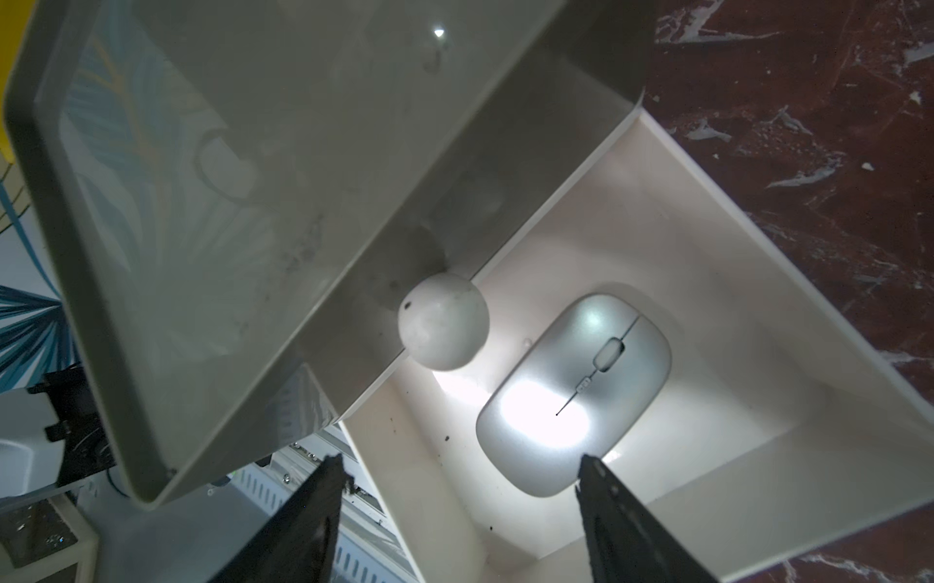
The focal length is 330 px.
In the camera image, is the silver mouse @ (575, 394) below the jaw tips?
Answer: No
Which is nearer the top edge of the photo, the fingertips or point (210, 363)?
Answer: Point (210, 363)
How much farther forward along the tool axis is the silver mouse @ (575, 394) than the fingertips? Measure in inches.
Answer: 2.8 inches
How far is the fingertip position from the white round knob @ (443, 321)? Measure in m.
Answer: 0.043 meters
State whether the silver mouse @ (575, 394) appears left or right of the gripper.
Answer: Right
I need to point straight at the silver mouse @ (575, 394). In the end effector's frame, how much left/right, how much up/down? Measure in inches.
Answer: 2.4 inches right and 1.5 inches down
